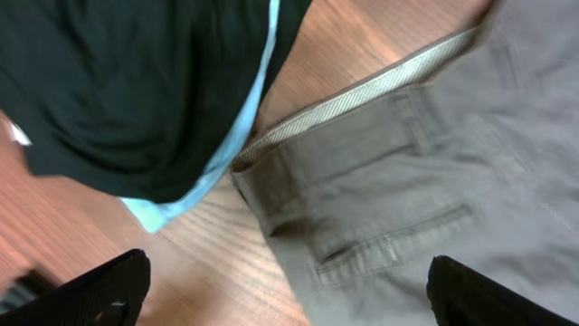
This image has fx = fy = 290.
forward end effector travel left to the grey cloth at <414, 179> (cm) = 13
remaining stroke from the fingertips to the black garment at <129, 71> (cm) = 14
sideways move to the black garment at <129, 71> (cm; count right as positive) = -11
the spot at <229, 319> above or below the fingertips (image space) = below
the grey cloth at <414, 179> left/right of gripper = right
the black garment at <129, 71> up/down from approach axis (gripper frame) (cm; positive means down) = -4
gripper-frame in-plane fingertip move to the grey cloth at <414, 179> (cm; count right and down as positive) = [10, 4]
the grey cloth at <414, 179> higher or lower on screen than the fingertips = higher
